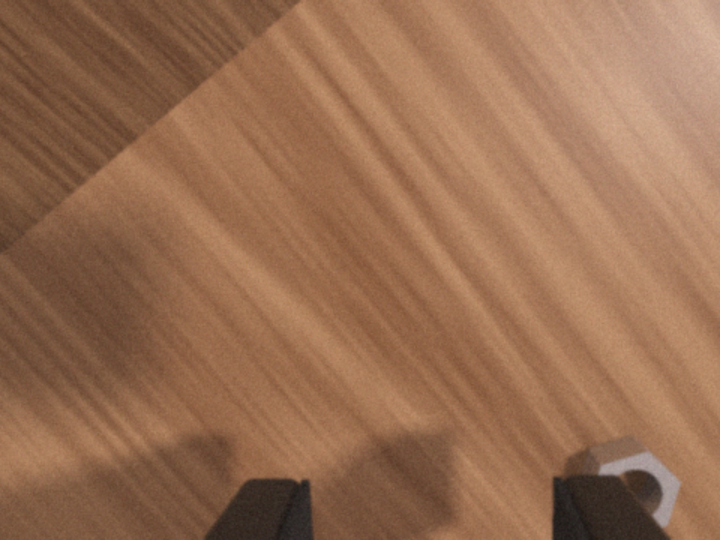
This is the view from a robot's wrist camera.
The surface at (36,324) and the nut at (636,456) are twelve centimetres apart.
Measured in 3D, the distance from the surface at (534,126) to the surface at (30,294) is ten centimetres.
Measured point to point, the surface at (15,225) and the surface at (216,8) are six centimetres apart.
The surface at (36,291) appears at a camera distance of fourteen centimetres.
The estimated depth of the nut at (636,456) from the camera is thirteen centimetres.
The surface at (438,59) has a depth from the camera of thirteen centimetres.
